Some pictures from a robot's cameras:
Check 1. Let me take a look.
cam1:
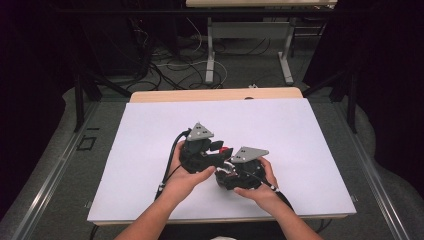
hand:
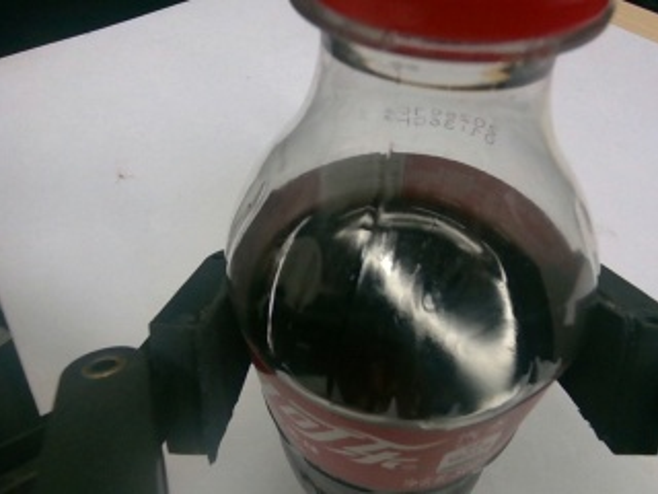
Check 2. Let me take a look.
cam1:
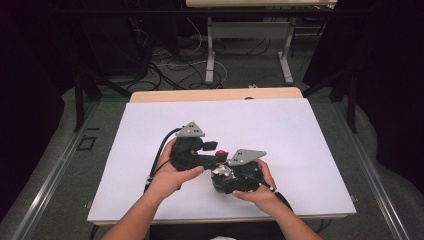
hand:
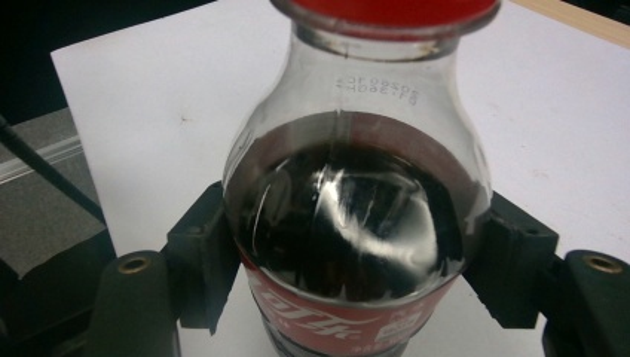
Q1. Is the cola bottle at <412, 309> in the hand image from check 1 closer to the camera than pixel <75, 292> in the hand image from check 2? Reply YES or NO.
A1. YES

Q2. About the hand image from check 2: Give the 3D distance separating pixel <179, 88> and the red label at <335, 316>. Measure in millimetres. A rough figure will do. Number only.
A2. 287

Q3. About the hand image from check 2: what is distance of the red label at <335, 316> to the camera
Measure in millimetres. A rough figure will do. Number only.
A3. 71

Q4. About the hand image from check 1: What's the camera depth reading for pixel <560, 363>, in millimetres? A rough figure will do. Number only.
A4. 76

